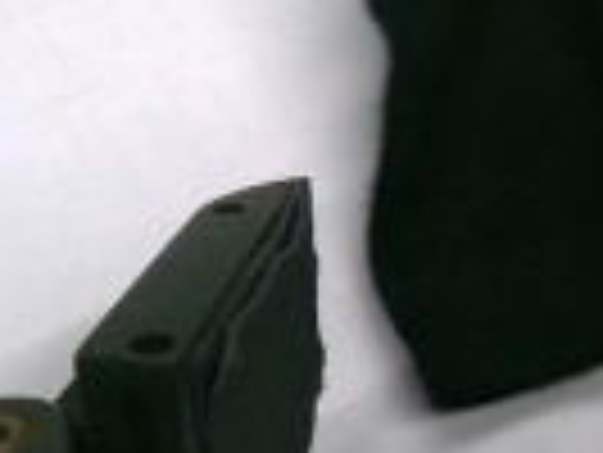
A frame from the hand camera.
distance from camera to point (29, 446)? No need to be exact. 7 cm
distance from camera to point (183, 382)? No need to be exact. 8 cm
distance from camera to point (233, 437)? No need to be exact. 8 cm
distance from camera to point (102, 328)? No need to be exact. 8 cm
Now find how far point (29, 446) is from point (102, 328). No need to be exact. 1 cm
